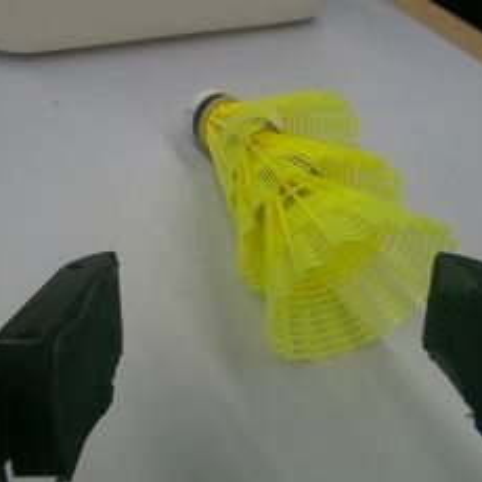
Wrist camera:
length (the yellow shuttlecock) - 9.7cm.
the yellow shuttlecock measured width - 5.7cm.
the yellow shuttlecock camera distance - 13.3cm.
